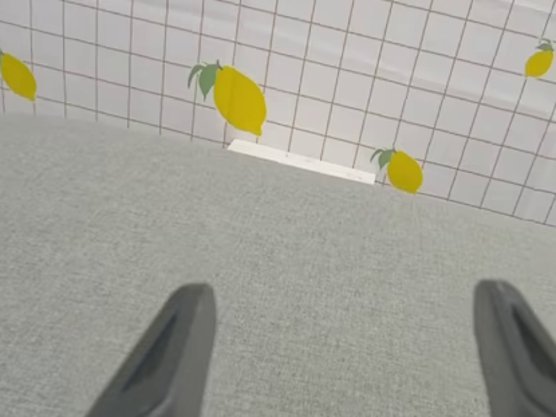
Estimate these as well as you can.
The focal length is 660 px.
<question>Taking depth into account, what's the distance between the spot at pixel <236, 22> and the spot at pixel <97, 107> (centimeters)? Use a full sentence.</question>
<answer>The straight-line distance between the spot at pixel <236, 22> and the spot at pixel <97, 107> is 25.1 cm.</answer>
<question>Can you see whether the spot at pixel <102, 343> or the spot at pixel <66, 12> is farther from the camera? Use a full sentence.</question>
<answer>In this photo, of the spot at pixel <102, 343> and the spot at pixel <66, 12>, the more distant one is the spot at pixel <66, 12>.</answer>
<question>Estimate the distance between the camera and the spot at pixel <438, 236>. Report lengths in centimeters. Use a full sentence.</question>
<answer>By my estimate, the spot at pixel <438, 236> is 37.9 cm from the camera.</answer>
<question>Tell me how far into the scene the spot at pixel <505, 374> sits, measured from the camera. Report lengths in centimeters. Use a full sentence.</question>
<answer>The camera is separated from the spot at pixel <505, 374> by 8.4 cm.</answer>
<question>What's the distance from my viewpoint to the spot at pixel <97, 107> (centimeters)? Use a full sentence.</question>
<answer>Measured from the camera, the spot at pixel <97, 107> is 99.2 cm away.</answer>
